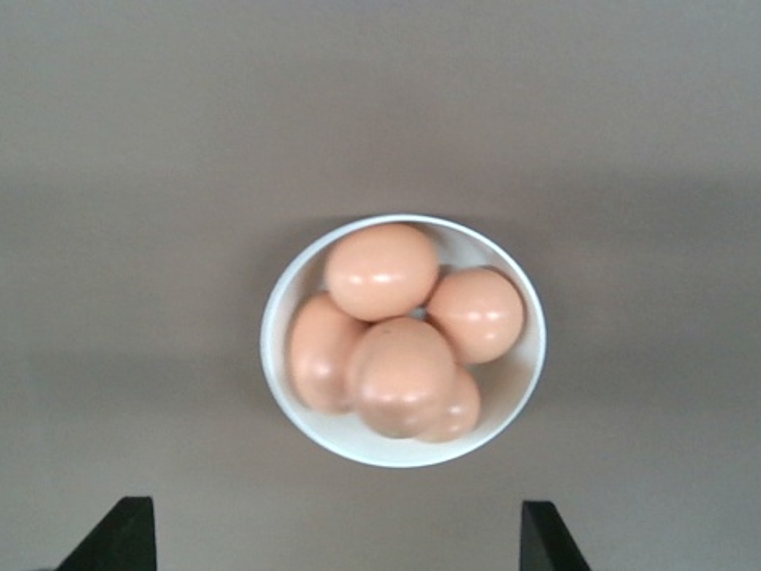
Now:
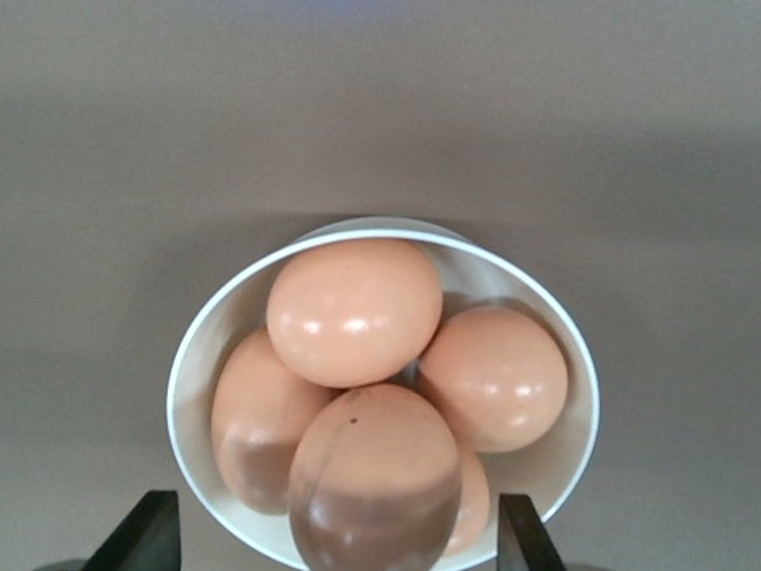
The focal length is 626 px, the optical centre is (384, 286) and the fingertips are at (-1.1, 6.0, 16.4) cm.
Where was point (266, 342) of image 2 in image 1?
[325, 298]
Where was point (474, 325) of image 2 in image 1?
[461, 278]
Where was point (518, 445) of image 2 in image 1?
[491, 357]
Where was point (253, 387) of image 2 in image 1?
[318, 328]
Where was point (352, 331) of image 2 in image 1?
[380, 282]
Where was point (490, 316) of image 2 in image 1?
[472, 273]
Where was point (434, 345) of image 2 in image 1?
[434, 295]
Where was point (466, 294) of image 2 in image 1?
[455, 265]
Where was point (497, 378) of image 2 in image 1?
[476, 308]
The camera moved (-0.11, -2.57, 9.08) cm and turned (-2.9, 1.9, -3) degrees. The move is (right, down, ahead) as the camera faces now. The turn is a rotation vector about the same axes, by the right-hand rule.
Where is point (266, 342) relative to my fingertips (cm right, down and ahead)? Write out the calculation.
In image 1: (325, 298)
Lens distortion: small
Corrected for the turn = (325, 298) rotated by (2.9, -1.9, 3) degrees = (304, 263)
Parallax in y = 263 - 342 = -79 px
Pixels from centre = 263 - 286 = -23 px
Depth = (focal length × move down - pixels from centre × move ahead) / parallax = (626 × (-2.57) - (-23) × 9.08) / (-79) = (-1608.82 - (-208.84)) / (-79) = -1399.98 / (-79) = 17.7 cm
Right of the camera = (x - centre x) × depth / focal length = (266 - 384) × 17.7 / 626 = -3.3 cm
Down from the camera = (y - centre y) × depth / focal length = (342 - 286) × 17.7 / 626 = 1.6 cm
Offset = (right, down, depth) - fingertips = (-3.3, 1.6, 17.7) - (-1.1, 6.0, 16.4) = (-2.2, -4.4, 1.3) cm
Is that point where the fingertips would close? no
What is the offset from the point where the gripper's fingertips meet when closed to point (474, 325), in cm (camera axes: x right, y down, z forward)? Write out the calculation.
In image 1: (461, 278)
Lens distortion: small
Corrected for the turn = (461, 278) rotated by (2.9, -1.9, 3) degrees = (441, 250)
Parallax in y = 250 - 325 = -75 px
Pixels from centre = 250 - 286 = -36 px
Depth = (focal length × move down - pixels from centre × move ahead) / parallax = (626 × (-2.57) - (-36) × 9.08) / (-75) = (-1608.82 - (-326.88)) / (-75) = -1281.94 / (-75) = 17.1 cm
Right of the camera = (x - centre x) × depth / focal length = (474 - 384) × 17.1 / 626 = 2.5 cm
Down from the camera = (y - centre y) × depth / focal length = (325 - 286) × 17.1 / 626 = 1.1 cm
Offset = (right, down, depth) - fingertips = (2.5, 1.1, 17.1) - (-1.1, 6.0, 16.4) = (3.6, -4.9, 0.7) cm
Is that point where the fingertips would close? no
